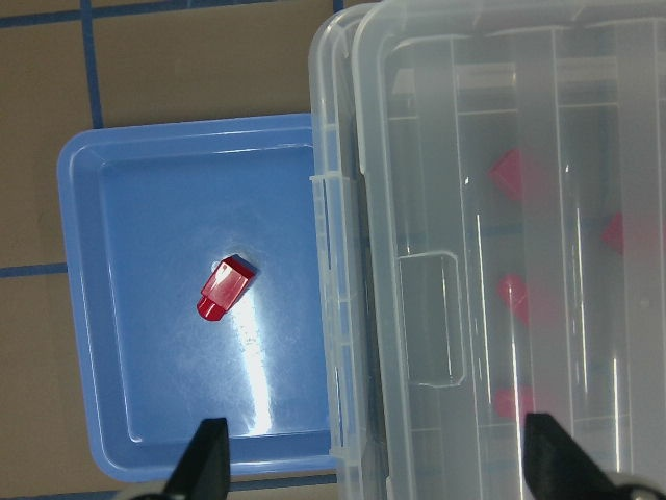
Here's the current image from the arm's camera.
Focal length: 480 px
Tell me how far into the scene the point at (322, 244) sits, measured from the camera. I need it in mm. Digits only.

302

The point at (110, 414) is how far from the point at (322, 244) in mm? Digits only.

312

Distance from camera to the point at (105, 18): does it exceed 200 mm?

yes

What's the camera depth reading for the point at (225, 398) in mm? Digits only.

482

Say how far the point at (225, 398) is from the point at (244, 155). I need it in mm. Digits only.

240

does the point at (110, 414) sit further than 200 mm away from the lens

yes

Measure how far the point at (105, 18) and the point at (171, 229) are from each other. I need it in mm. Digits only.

207

